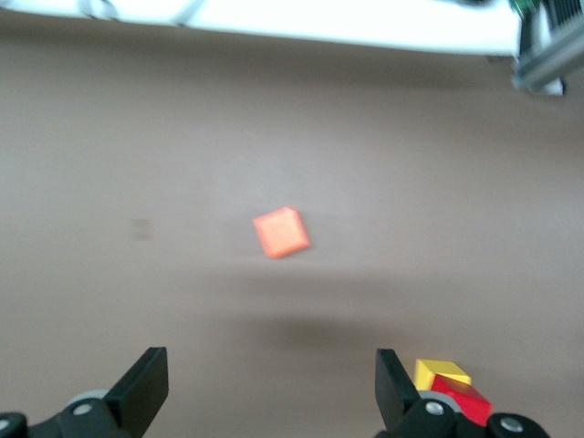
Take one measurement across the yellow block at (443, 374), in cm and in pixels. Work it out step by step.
True span ~ 6.4 cm
Edges: (414, 374), (466, 374)
Apparent span = 466 - 414 = 52 px
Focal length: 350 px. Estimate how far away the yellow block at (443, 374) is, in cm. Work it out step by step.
Distance = focal length * true span / apparent span = 350 * 6.4 / 52 = 43.1 cm
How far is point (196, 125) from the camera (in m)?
0.47
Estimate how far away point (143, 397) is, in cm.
12.6
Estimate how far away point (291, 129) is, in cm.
47.5
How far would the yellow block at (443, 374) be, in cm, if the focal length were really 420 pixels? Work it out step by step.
Distance = focal length * true span / apparent span = 420 * 6.4 / 52 = 51.7 cm
